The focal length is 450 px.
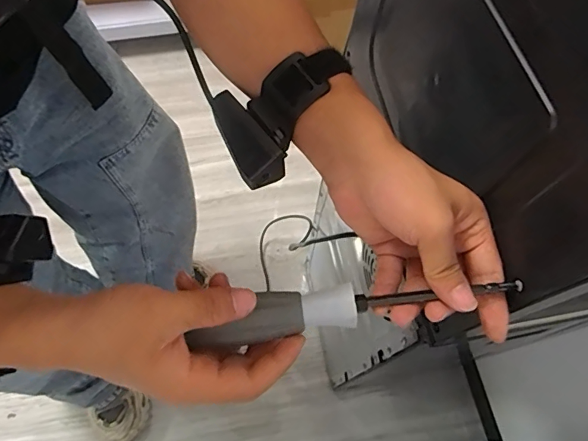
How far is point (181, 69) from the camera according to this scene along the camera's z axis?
1419mm

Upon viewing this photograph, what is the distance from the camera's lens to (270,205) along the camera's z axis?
123.1 cm

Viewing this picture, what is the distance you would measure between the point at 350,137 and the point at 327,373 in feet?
2.917

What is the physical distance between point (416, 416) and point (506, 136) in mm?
955

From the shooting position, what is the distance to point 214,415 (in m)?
1.043

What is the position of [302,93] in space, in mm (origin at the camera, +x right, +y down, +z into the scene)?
(6, -82, 289)

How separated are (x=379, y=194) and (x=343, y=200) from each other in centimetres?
3.2

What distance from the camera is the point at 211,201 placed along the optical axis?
1.237 metres

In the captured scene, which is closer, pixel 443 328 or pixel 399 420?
pixel 443 328

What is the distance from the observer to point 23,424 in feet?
3.274

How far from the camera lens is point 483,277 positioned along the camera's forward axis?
0.281m

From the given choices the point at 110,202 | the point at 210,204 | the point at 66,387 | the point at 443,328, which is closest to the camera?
the point at 443,328

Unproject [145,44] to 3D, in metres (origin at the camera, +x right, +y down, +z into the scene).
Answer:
(-0.467, -0.557, 1.404)

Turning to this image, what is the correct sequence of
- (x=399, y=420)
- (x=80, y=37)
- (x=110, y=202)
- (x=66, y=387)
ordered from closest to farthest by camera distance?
(x=80, y=37)
(x=110, y=202)
(x=66, y=387)
(x=399, y=420)

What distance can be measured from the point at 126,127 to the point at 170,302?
0.433m

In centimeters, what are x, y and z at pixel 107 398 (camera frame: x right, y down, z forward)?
(-38.4, 36.7, 92.4)

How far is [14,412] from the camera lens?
3.297ft

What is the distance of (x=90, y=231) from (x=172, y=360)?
621 millimetres

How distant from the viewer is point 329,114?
0.283 m

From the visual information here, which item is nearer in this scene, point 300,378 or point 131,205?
point 131,205

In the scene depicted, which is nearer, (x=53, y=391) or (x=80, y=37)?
(x=80, y=37)

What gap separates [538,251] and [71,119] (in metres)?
0.523

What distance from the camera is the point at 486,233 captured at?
28.1cm
